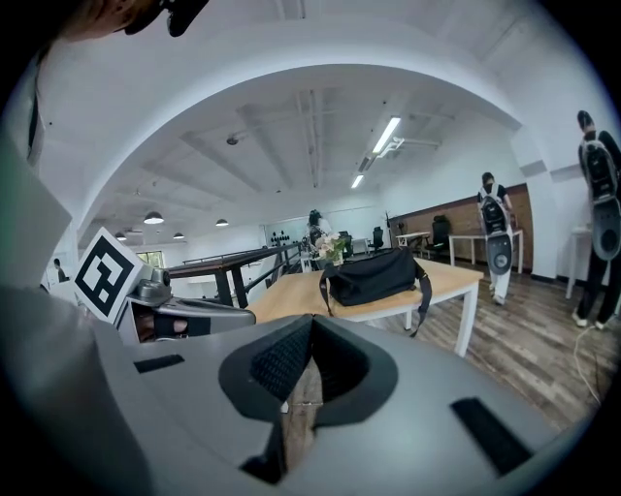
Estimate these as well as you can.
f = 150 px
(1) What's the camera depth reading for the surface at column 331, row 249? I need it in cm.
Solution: 85
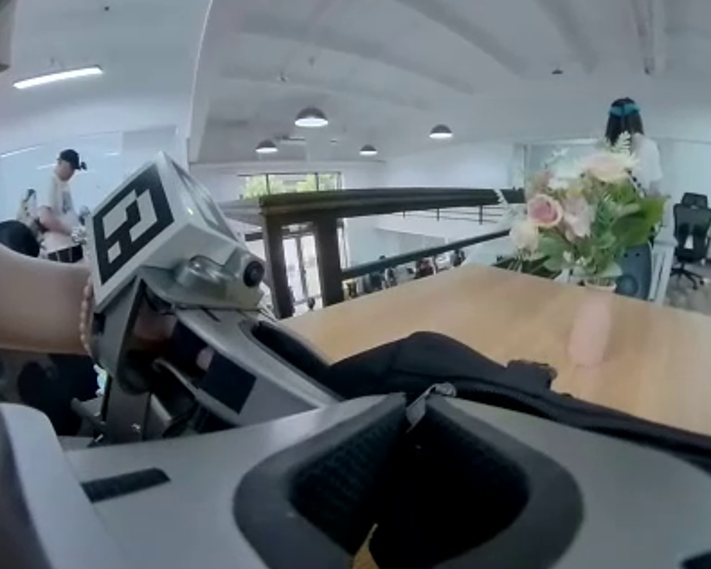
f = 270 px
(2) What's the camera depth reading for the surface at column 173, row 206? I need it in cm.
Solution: 12
